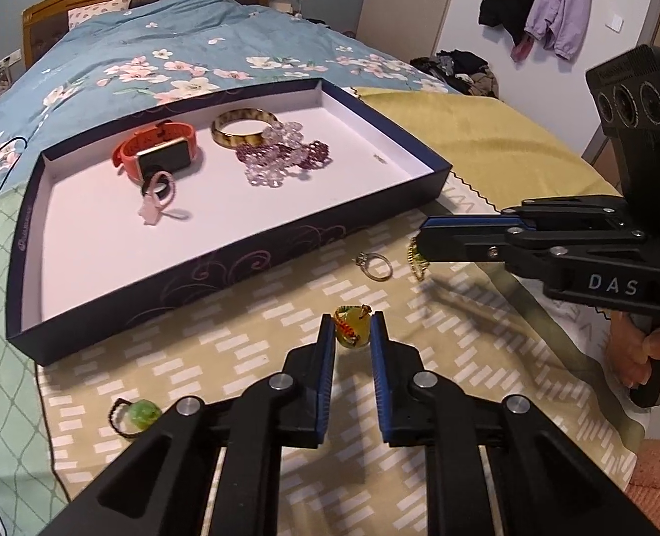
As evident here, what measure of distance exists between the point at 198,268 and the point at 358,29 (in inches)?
109.02

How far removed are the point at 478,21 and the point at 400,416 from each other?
2.007 metres

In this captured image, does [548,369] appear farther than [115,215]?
No

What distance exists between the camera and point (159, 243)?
16.1 centimetres

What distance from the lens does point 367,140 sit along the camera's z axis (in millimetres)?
263

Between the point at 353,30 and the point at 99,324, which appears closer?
the point at 99,324

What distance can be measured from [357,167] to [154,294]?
0.580 ft

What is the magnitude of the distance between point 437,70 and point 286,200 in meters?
1.654

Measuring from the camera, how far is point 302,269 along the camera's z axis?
16.7cm

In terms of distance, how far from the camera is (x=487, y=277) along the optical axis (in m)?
0.181

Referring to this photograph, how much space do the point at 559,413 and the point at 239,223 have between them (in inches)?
8.84

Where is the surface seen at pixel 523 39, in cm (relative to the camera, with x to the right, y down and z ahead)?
(96.7, -114.2, 97.8)

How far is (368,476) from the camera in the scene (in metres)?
0.106

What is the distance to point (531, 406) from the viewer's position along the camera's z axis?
6.1 centimetres

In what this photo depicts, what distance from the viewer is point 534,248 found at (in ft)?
0.339

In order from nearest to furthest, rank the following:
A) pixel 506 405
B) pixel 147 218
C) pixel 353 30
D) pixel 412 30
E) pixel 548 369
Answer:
pixel 506 405 → pixel 548 369 → pixel 147 218 → pixel 412 30 → pixel 353 30

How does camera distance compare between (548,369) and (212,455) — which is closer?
(212,455)

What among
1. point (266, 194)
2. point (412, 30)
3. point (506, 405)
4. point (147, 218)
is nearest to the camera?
point (506, 405)

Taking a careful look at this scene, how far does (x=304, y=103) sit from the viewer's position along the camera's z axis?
0.944 ft

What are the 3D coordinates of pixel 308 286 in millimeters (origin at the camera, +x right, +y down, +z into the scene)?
(-11, 10, 162)

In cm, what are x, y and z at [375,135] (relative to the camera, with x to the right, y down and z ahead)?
(4.0, -11.8, 25.3)

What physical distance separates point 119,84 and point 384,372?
624 millimetres

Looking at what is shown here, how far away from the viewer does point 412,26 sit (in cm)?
157.0
